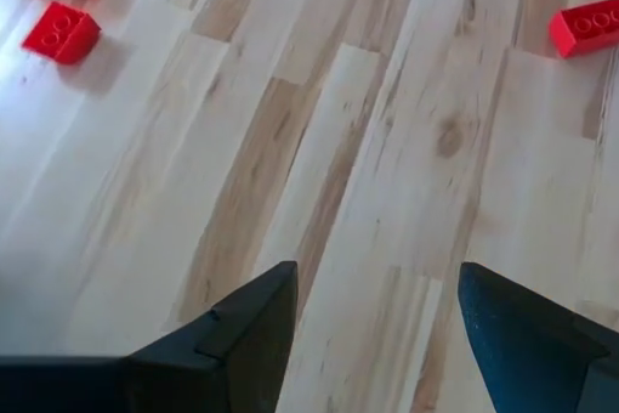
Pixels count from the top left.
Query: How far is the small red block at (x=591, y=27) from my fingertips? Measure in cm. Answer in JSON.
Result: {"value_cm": 32.2}
